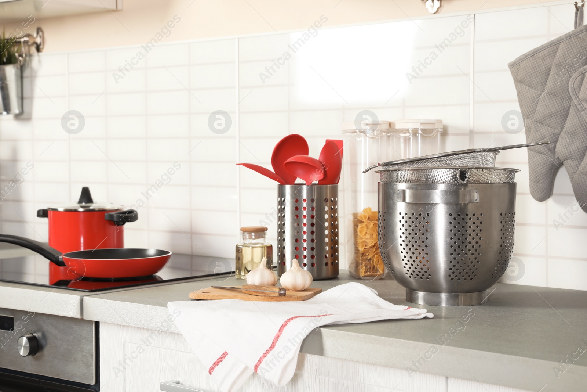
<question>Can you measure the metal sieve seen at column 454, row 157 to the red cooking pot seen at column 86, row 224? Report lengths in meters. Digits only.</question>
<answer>0.86</answer>
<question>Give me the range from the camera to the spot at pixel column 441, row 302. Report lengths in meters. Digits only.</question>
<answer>1.57</answer>
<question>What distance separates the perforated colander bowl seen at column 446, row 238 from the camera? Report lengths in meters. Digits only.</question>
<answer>1.53</answer>
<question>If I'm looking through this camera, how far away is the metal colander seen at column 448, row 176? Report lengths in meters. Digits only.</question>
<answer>1.54</answer>
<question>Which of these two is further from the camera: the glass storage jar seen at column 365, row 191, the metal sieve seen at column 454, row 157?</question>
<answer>glass storage jar</answer>
